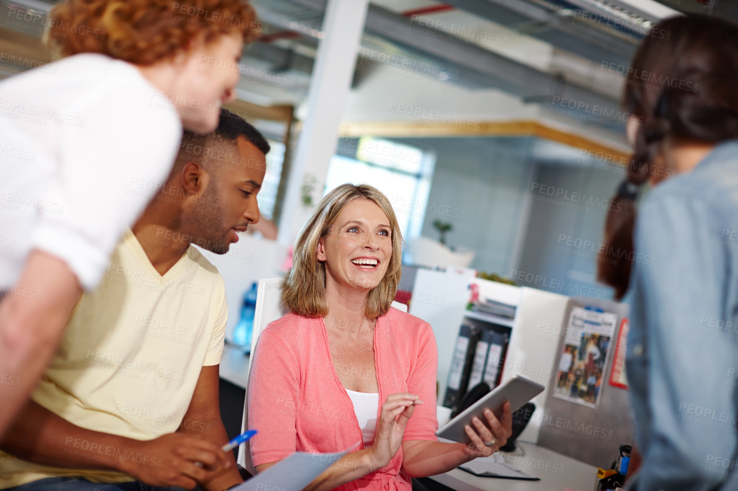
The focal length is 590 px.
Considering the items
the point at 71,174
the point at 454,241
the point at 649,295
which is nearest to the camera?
the point at 71,174

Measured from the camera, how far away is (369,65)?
30.3 feet

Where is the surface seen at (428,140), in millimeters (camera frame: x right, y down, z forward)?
(934, -1646, 9180)

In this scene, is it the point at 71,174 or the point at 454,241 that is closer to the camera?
the point at 71,174

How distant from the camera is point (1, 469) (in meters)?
1.14

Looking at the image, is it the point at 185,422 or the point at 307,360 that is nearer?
the point at 185,422

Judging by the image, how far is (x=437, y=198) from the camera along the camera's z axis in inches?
361

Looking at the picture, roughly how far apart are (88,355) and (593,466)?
2.02 m

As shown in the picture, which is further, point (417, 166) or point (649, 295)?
point (417, 166)

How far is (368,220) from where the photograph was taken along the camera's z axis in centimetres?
192

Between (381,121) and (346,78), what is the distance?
15.1 feet

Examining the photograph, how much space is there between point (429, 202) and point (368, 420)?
25.2ft

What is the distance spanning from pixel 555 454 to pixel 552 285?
6.88 m

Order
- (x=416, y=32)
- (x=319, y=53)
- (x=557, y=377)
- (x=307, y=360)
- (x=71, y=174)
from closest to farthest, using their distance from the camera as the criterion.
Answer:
(x=71, y=174) < (x=307, y=360) < (x=557, y=377) < (x=319, y=53) < (x=416, y=32)

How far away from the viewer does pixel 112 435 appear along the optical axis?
1.12m

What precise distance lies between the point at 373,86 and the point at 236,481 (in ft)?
27.9

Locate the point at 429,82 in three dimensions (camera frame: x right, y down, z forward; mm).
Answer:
(883, -2388, 8617)

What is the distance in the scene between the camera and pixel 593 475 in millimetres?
2191

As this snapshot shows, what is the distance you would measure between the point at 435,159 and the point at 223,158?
8015 millimetres

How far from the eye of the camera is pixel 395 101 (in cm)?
904

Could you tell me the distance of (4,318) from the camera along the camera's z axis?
58 cm

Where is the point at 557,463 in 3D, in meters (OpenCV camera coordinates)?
(0.74, 0.85, 2.30)

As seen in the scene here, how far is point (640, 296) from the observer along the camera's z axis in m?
0.77
